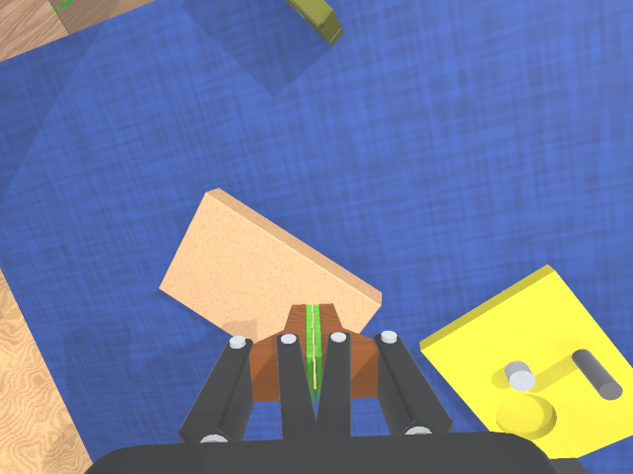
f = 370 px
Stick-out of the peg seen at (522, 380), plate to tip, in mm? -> 9
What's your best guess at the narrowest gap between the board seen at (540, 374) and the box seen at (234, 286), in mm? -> 37
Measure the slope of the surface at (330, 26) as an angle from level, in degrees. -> 90
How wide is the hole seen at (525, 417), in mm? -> 33
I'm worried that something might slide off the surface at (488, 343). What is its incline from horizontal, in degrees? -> 0
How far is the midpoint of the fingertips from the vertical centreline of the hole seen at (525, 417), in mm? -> 144
